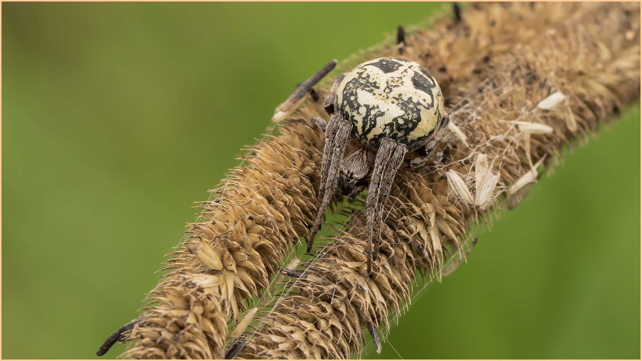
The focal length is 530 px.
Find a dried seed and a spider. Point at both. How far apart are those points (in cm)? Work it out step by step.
Dried seed: at (533, 127), depth ≈ 3.6 cm
Spider: at (374, 133), depth ≈ 3.3 cm
Offset across the image ≈ 1.1 cm
Depth offset = 3.6 − 3.3 = 0.3 cm
Total distance = √(offset across the image² + depth offset²) = √(1.1² + 0.3²) = 1.1 cm
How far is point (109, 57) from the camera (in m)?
0.051
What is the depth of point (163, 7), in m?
0.051
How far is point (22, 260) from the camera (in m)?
0.045
